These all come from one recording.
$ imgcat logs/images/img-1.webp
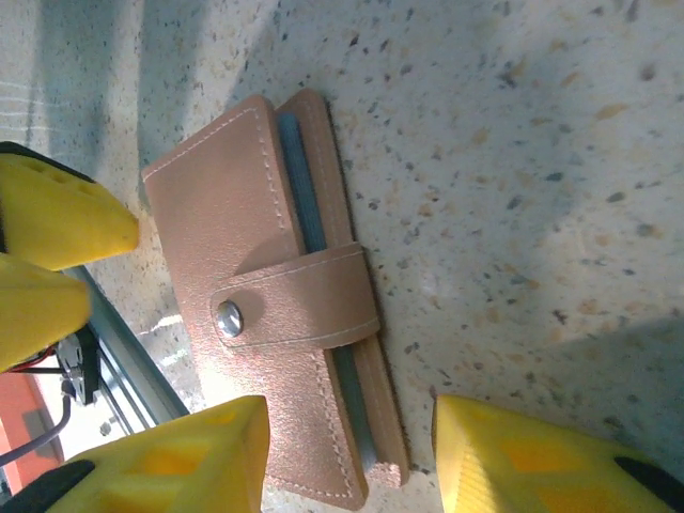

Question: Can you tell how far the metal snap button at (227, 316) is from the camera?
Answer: That's 11.2 centimetres.

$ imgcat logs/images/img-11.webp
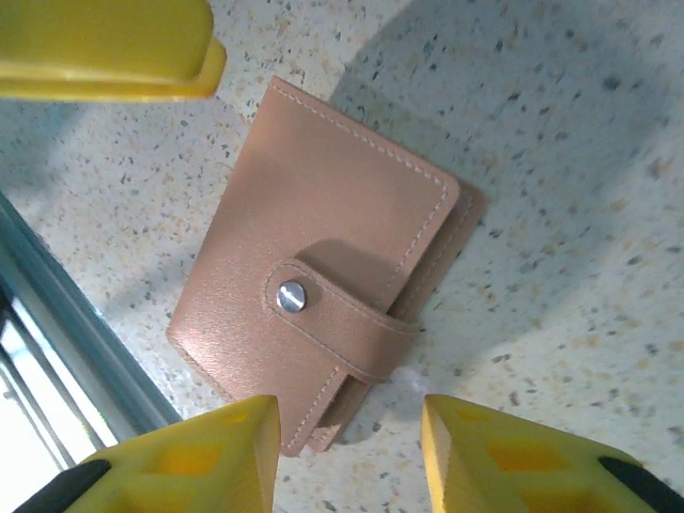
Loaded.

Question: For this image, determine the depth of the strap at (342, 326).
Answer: That's 12.0 centimetres.

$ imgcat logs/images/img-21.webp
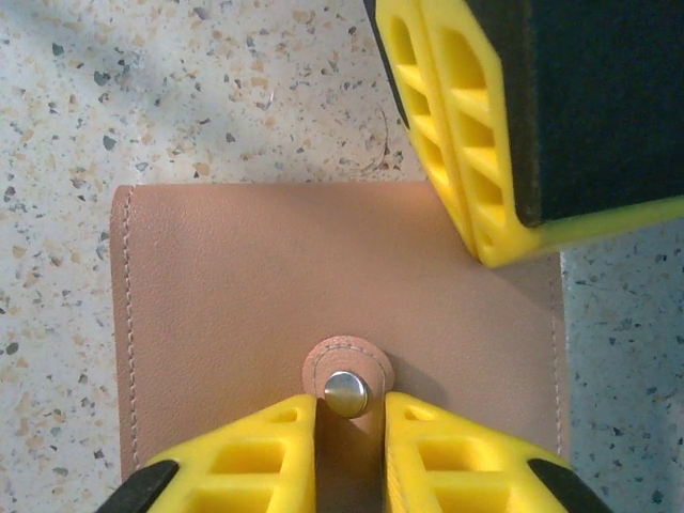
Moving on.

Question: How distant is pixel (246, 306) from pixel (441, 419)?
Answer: The distance is about 4.8 centimetres.

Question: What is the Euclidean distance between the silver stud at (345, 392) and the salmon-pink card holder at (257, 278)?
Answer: Approximately 3.2 centimetres.

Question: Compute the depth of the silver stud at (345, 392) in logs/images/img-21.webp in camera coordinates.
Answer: Estimated at 8.9 centimetres.

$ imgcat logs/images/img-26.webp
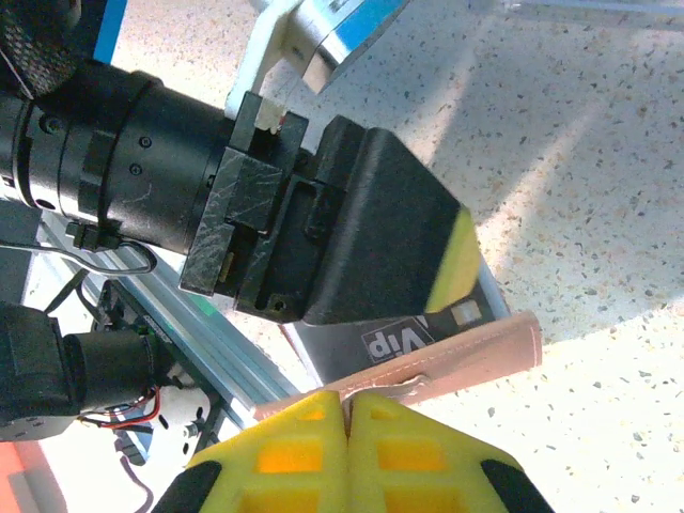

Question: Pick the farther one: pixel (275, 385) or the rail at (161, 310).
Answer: It would be the rail at (161, 310).

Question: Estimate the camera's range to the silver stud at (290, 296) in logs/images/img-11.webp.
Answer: The depth is 12.5 centimetres.

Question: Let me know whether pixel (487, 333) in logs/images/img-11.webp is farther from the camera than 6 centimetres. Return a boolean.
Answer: true

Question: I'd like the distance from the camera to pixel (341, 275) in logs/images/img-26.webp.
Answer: It's about 11.8 centimetres away.

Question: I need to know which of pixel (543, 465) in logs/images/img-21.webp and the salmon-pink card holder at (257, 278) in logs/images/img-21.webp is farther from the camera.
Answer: The salmon-pink card holder at (257, 278) in logs/images/img-21.webp, by depth.

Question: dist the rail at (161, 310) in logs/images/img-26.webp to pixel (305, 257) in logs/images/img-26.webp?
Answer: It comes to 29.5 centimetres.

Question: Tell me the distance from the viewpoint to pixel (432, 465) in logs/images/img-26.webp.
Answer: Depth: 7.1 centimetres.

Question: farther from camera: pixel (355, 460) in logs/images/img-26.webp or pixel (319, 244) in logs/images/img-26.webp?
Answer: Pixel (319, 244) in logs/images/img-26.webp sits farther back.

